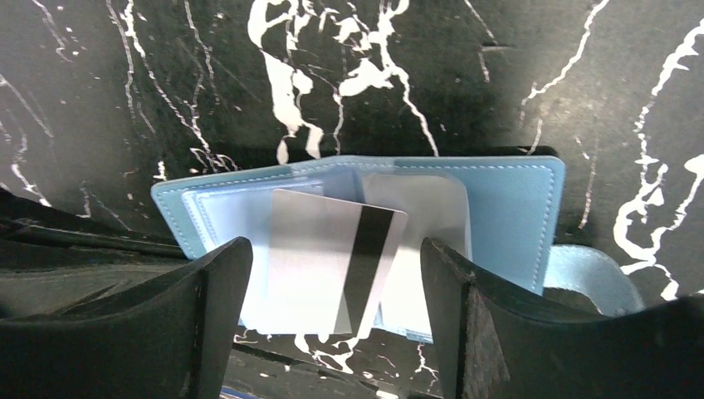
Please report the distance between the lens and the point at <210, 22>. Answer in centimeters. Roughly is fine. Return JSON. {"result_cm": 13}
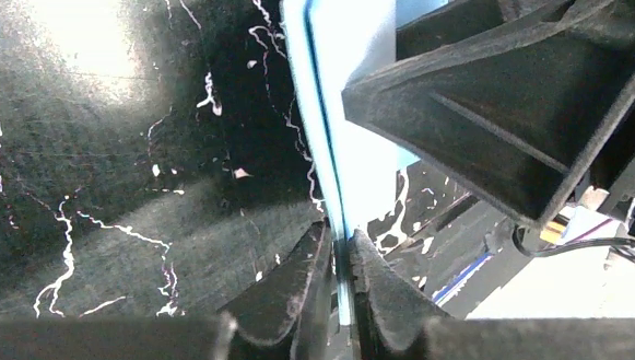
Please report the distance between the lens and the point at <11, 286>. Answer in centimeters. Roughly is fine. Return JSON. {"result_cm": 15}
